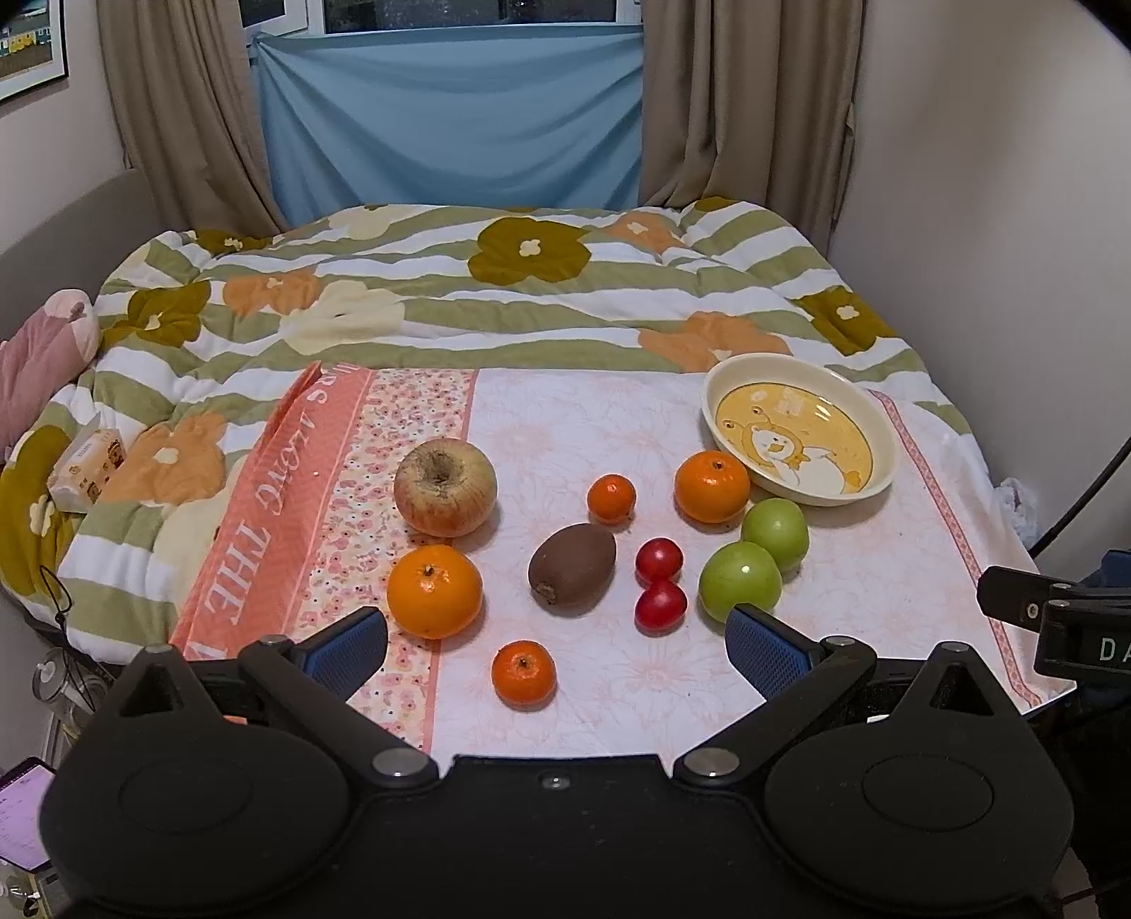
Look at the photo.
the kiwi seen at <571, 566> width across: 65 millimeters
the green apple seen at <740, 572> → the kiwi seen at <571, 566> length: 109 millimeters
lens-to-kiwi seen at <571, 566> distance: 336 millimeters
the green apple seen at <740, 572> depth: 321 millimeters
